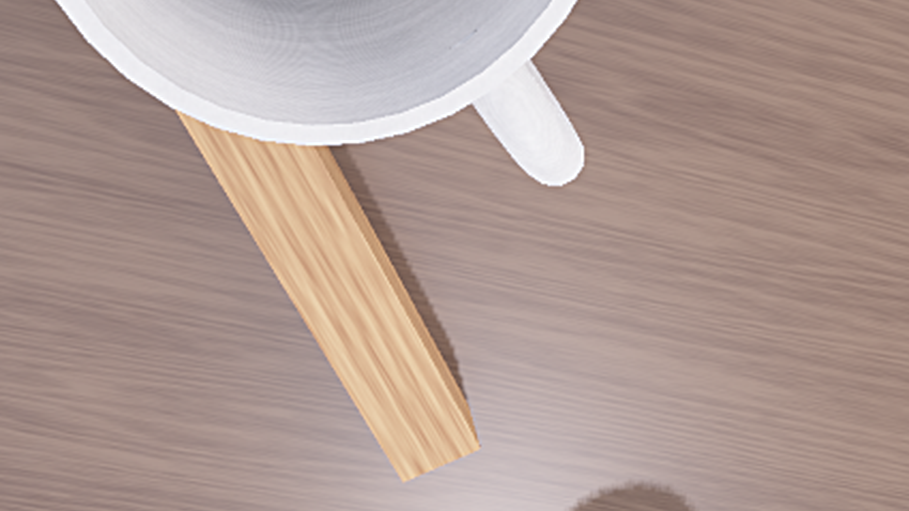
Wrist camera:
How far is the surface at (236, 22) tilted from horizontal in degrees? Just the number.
90
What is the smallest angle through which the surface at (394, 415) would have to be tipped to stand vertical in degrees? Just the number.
90
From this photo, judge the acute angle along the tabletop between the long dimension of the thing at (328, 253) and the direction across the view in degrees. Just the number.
66
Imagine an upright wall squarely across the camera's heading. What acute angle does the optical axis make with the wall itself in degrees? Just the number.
30
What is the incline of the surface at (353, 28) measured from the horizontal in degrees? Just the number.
90
